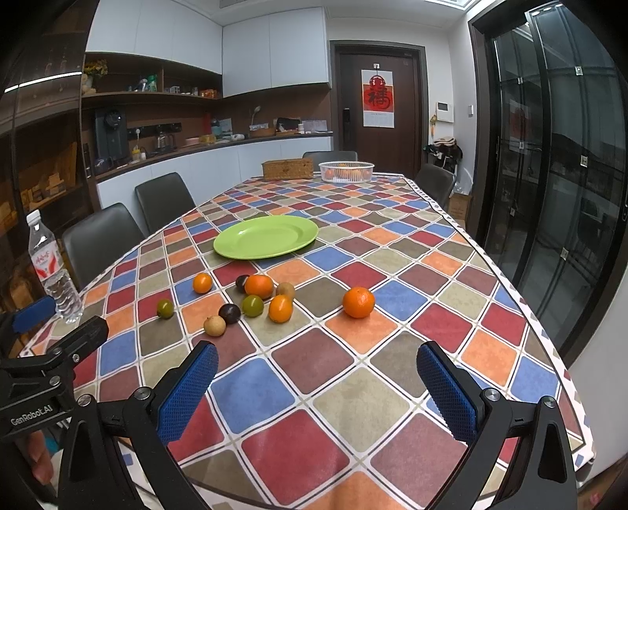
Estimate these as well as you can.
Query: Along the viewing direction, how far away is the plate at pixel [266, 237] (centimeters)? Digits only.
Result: 50.6
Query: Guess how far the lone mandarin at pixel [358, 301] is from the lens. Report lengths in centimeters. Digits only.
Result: 27.5
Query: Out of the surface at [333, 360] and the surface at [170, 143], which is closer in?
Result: surface at [333, 360]
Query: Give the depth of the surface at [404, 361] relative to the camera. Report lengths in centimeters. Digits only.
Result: 22.8
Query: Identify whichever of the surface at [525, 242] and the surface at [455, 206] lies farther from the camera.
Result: surface at [455, 206]
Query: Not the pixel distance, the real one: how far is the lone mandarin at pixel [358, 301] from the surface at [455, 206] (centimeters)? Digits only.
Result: 203.1
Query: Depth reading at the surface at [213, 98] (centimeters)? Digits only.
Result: 170.0
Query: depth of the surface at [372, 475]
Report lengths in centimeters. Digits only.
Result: 13.1
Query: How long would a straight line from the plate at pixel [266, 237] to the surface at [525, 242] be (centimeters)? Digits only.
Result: 153.9
